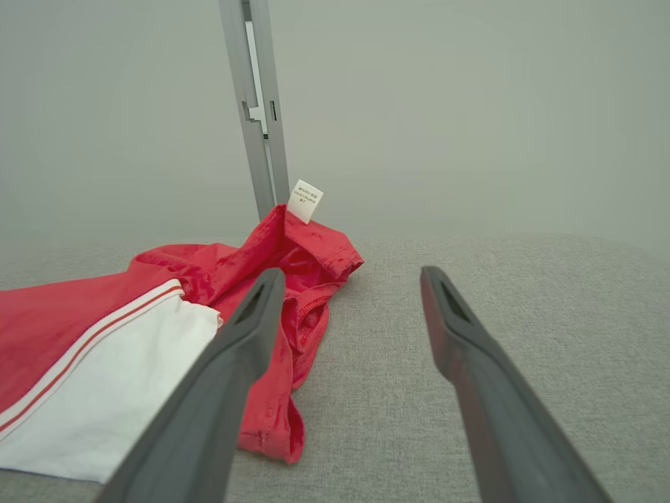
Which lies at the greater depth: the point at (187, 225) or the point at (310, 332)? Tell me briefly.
The point at (187, 225), it's more distant.
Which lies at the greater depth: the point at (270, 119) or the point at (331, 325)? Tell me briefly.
The point at (270, 119), it's more distant.
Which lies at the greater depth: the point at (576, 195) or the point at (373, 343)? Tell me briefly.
The point at (576, 195), it's more distant.
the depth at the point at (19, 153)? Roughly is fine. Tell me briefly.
750 mm or so.
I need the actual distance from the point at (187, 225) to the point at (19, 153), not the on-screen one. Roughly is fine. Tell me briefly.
397 mm or so.
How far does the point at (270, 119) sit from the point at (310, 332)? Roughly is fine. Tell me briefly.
Just about 530 mm.
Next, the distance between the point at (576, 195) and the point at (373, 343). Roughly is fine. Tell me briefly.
Looks like 660 mm.
